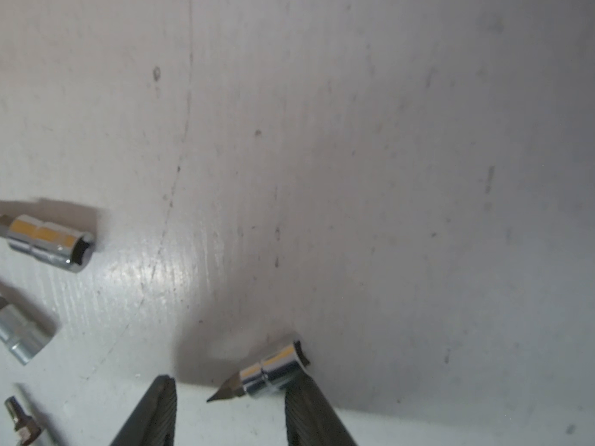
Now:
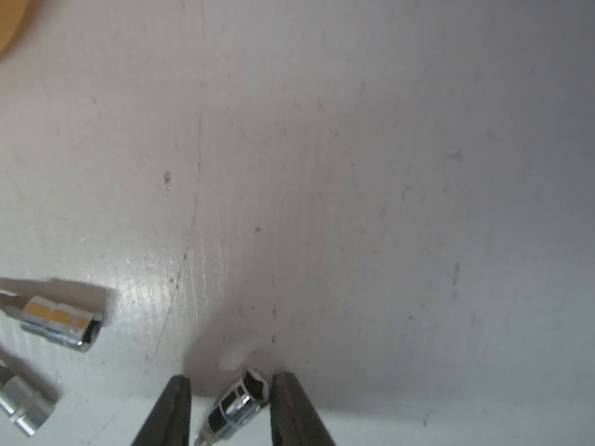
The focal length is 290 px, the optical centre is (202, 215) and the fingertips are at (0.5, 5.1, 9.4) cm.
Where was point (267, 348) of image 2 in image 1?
[270, 275]
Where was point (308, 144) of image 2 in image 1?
[316, 23]
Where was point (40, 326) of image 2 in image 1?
[27, 244]
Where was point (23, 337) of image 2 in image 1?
[17, 264]
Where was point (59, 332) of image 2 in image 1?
[46, 249]
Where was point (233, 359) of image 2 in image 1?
[233, 287]
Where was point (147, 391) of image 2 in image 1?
[144, 322]
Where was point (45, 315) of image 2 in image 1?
[31, 233]
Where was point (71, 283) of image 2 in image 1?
[61, 203]
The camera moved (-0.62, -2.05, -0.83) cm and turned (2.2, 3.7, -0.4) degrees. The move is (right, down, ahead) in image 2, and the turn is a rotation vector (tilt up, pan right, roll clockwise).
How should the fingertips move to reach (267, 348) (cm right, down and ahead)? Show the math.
Match in image 1: (270, 275)
Lens distortion: small, but non-square pixels can throw off triangulation
Estimated depth ≈ 9.2 cm
Right of the camera ≈ 2.0 cm
Down from the camera ≈ 4.0 cm
From the fingertips = (right, down, depth) - fingertips = (2.0, 4.0, 9.2) - (0.5, 5.1, 9.4) = (1.5, -1.1, -0.2) cm
Between the fingers? maybe
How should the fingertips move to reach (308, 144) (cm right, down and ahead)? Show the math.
Match in image 1: (316, 23)
Lens distortion: small
Corrected for the turn = (316, 23) rotated by (-2.2, -3.7, 0.4) degrees = (294, 43)
Shift in y = 43 - 144 = -101 px
Pixels from centre = 43 - 215 = -172 px
Depth = (focal length × move down - pixels from centre × move ahead) / shift = (290 × (-2.05) - (-172) × (-0.83)) / (-101) = (-594.5 - 142.76) / (-101) = -737.26 / (-101) = 7.3 cm
Right of the camera = (x - centre x) × depth / focal length = (308 - 202) × 7.3 / 290 = 2.7 cm
Down from the camera = (y - centre y) × depth / focal length = (144 - 215) × 7.3 / 290 = -1.8 cm
From the fingertips = (right, down, depth) - fingertips = (2.7, -1.8, 7.3) - (0.5, 5.1, 9.4) = (2.2, -6.9, -2.1) cm
Between the fingers? no
